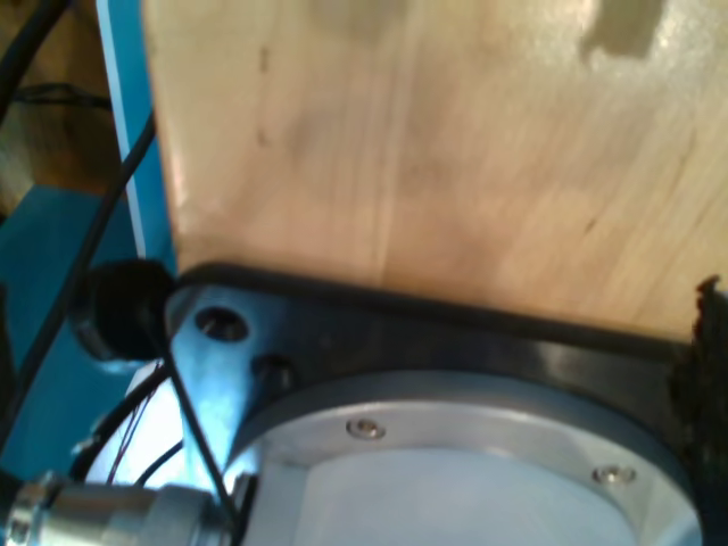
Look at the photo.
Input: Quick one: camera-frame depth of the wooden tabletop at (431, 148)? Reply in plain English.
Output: About 4.3 inches.
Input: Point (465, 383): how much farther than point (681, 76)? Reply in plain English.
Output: 1.7 inches, approximately.
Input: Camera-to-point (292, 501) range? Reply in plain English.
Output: Point (292, 501) sits about 6.0 inches away.
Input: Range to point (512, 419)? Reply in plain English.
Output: Roughly 5.5 inches.
